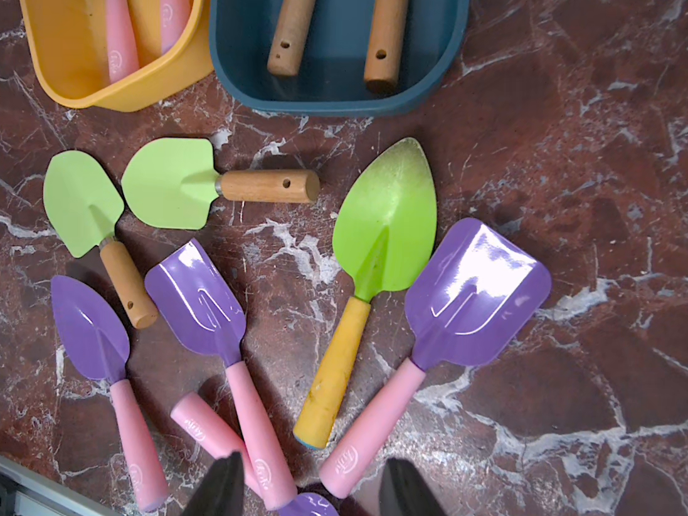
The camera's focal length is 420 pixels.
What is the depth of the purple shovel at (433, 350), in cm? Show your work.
Real size ≈ 19.8 cm
Opposite edges: (331, 492), (512, 244)
Apparent size = √((512 − 331)² + (492 − 244)²) = 307 px
Depth = focal length × real size / apparent size = 420 × 19.8 / 307 = 27.1 cm
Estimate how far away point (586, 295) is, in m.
0.271
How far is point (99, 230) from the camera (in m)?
0.395
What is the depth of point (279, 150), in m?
0.343
